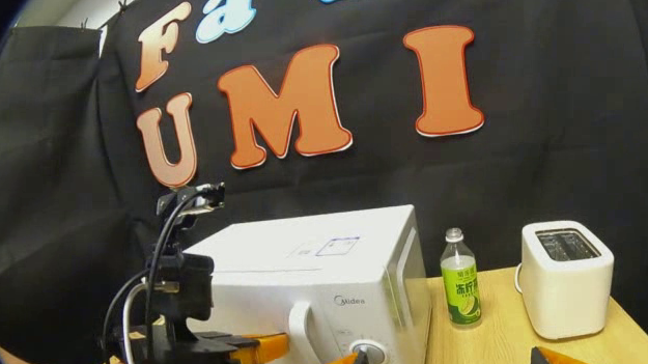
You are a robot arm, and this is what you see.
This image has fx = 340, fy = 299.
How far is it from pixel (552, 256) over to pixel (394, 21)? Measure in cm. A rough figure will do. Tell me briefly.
About 70 centimeters apart.
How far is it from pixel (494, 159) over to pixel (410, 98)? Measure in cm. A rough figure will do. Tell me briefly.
About 26 centimeters apart.
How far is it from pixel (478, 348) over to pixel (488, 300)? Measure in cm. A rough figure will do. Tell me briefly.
About 17 centimeters apart.
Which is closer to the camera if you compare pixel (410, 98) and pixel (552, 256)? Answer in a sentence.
It's pixel (552, 256).
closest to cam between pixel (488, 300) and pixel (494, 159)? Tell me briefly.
Closer: pixel (488, 300)
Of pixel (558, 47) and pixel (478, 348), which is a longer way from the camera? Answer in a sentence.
Pixel (558, 47) is deeper.
